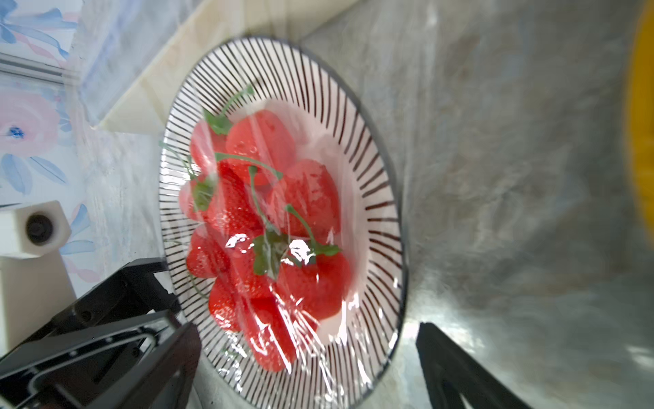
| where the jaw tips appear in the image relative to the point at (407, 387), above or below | above |
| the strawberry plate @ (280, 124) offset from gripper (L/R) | 2.1 cm left |
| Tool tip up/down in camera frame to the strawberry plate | up |
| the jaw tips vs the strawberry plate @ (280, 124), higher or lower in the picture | lower |
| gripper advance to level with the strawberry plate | 7.9 cm |
